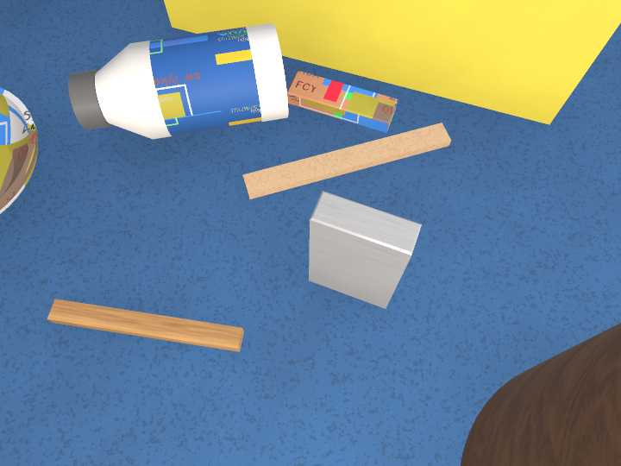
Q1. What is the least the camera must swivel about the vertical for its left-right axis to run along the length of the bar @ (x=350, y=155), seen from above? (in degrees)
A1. 18°.

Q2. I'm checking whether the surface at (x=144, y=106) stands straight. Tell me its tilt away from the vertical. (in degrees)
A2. 32°.

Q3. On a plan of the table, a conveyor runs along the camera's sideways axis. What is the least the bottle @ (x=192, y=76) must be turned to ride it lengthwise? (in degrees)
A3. 12°.

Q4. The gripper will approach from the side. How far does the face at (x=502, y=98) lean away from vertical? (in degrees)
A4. 0°.

